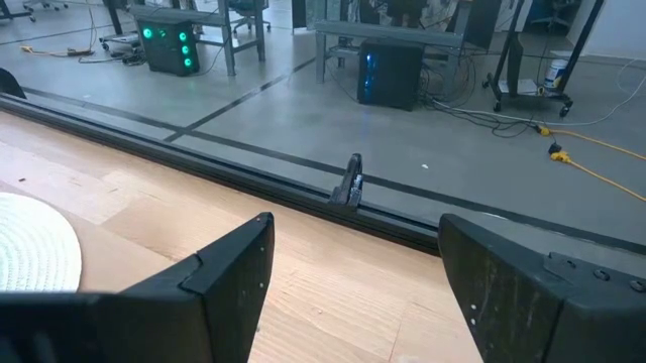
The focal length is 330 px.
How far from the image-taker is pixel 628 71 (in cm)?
337.2

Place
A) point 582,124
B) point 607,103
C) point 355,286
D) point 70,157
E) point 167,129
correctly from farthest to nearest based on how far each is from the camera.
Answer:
1. point 607,103
2. point 582,124
3. point 167,129
4. point 70,157
5. point 355,286

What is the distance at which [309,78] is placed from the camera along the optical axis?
10.098 feet

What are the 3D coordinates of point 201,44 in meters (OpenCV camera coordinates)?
(-1.367, -1.535, 3.694)

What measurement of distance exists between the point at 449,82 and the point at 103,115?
265.7 centimetres

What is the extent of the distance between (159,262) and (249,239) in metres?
0.21

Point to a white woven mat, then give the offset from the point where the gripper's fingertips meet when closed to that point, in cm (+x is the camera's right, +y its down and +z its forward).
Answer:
[29,251], offset (-24.6, 3.9, 15.2)

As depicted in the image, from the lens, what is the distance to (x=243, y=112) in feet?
7.98

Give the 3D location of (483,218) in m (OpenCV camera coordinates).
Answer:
(0.763, 0.180, 1.532)

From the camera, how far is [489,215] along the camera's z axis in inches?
61.21

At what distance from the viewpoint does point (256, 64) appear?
133.34 inches

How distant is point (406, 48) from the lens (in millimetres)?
2287

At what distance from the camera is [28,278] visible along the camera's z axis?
0.24 metres

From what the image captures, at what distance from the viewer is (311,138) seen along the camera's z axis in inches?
83.80

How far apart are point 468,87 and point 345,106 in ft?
3.82

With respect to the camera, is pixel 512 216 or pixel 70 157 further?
pixel 512 216

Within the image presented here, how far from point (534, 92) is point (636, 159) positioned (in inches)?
30.29

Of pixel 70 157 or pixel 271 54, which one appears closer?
pixel 70 157
